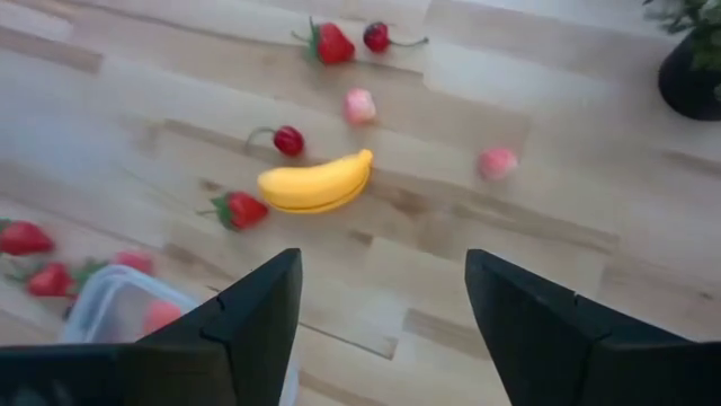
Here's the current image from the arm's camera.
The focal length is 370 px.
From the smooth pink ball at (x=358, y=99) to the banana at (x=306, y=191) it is 3.3 inches.
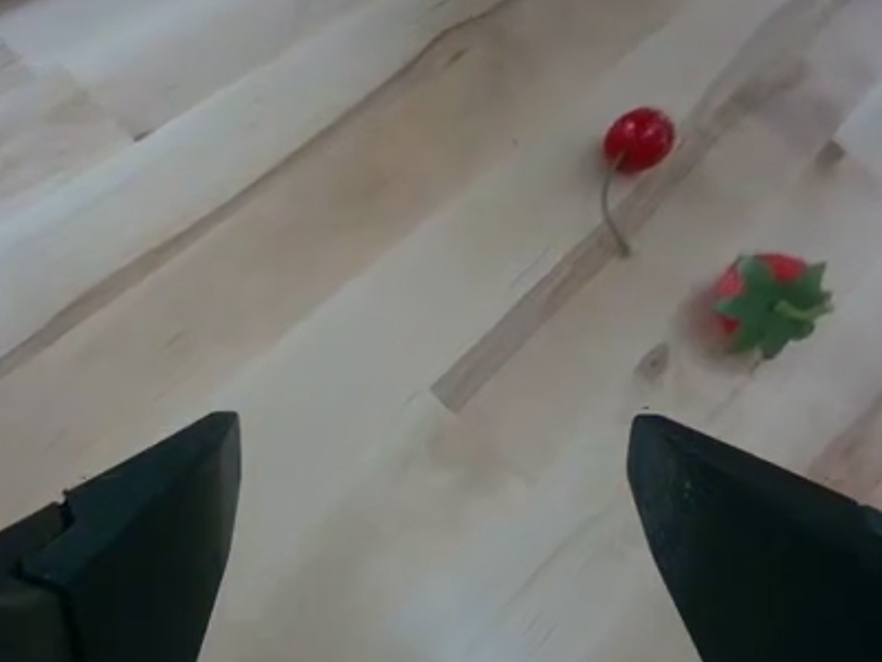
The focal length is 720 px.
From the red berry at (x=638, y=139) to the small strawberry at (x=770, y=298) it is 2.9 inches.
